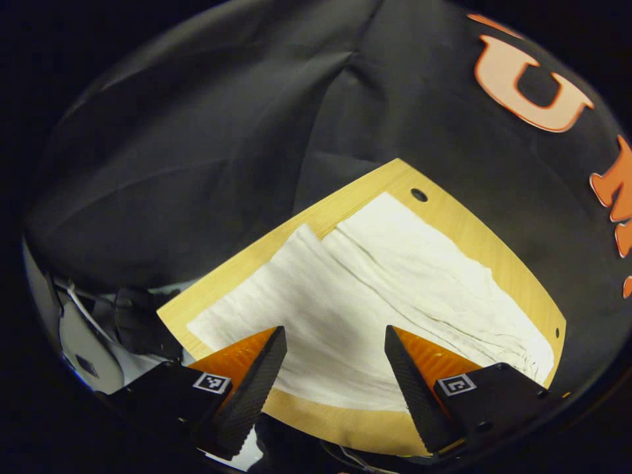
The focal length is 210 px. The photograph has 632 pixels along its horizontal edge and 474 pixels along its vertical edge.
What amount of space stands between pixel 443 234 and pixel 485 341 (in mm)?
299

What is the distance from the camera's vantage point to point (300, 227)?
34.6 cm

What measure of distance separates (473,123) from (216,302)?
2.346 ft

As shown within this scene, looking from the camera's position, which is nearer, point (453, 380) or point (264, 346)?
point (453, 380)

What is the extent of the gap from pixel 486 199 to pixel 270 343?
691mm

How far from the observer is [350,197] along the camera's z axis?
0.45 m

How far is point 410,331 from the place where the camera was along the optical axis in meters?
0.28

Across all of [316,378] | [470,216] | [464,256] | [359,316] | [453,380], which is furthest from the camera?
[470,216]

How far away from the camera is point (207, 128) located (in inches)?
14.89

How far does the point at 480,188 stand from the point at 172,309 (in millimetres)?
788

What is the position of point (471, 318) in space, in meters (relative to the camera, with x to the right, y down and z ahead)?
(0.300, 0.183, 0.298)

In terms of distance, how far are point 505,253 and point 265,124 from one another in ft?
2.69

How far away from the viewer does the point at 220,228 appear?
27.50 inches

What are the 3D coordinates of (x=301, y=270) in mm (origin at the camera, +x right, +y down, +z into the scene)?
(-22, 57, 314)

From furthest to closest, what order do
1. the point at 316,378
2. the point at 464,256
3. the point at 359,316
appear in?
the point at 464,256
the point at 359,316
the point at 316,378

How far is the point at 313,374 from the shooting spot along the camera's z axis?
222 mm

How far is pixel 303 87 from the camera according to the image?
1.307 ft

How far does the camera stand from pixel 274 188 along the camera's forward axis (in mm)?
680

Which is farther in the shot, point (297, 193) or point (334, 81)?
point (297, 193)

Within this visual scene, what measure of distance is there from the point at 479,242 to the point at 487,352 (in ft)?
1.15

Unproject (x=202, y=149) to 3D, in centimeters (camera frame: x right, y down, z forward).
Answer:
(-28.2, -24.1, 41.9)

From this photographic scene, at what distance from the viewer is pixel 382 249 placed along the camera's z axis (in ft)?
1.21

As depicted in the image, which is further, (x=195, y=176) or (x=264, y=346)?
(x=195, y=176)
